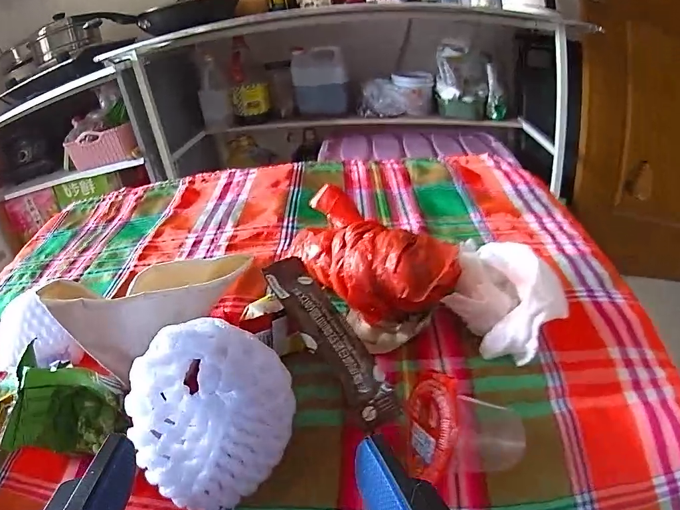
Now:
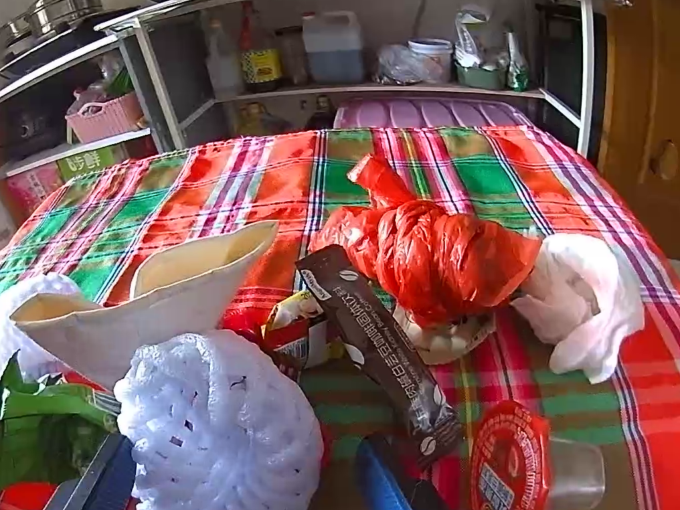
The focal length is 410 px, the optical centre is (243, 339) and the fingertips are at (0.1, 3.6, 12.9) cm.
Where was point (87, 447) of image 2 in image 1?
[90, 417]
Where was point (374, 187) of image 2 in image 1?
[331, 211]
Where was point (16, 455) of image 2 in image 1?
[32, 419]
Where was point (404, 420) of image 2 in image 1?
[347, 392]
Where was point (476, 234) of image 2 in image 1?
[408, 243]
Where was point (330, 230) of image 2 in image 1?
[295, 247]
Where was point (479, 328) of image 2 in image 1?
[417, 324]
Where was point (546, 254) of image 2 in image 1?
[477, 260]
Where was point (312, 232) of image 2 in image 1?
[283, 251]
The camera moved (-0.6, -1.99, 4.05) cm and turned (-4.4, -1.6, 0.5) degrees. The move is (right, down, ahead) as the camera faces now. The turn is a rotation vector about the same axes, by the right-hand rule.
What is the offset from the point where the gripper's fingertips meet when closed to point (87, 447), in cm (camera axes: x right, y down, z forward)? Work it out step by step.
Match in image 1: (90, 417)
Lens distortion: noticeable, but triangulation still works here
Without the rotation = (90, 417) rotated by (4.4, 1.6, -0.5) degrees = (105, 385)
Disparity in y = 385 - 447 = -62 px
Pixels from centre = 385 - 339 = 46 px
Depth = (focal length * move down - pixels from centre * move ahead) / disparity = (410 * (-1.99) - 46 * 4.05) / (-62) = (-815.9 - 186.3) / (-62) = -1002.2 / (-62) = 16.2 cm
Right of the camera: about -6.6 cm
Down from the camera: about 4.6 cm
Offset = (right, down, depth) - fingertips = (-6.6, 4.6, 16.2) - (0.1, 3.6, 12.9) = (-6.7, 1.0, 3.3) cm
Would the fingertips close on that exact spot? no
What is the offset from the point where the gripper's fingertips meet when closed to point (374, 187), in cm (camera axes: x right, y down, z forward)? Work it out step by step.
Match in image 1: (331, 211)
Lens distortion: too large to triangulate
Depth: about 17.9 cm
Right of the camera: about 6.3 cm
Down from the camera: about -7.3 cm
Offset = (right, down, depth) - fingertips = (6.3, -7.3, 17.9) - (0.1, 3.6, 12.9) = (6.2, -10.9, 5.0) cm
Would the fingertips close on that exact spot? no
